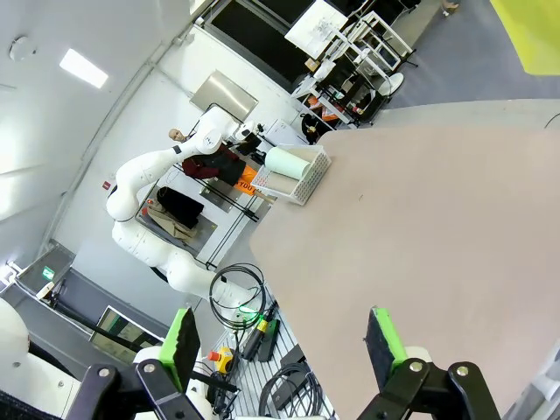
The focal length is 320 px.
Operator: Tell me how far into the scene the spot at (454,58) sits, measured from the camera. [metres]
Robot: 2.322
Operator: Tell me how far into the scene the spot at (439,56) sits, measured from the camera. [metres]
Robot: 2.576
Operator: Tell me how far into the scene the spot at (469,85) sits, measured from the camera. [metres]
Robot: 1.977
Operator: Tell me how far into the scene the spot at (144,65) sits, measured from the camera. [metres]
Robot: 3.604
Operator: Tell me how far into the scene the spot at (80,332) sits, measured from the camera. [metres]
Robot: 3.030
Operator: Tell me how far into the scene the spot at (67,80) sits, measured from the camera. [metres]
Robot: 2.218
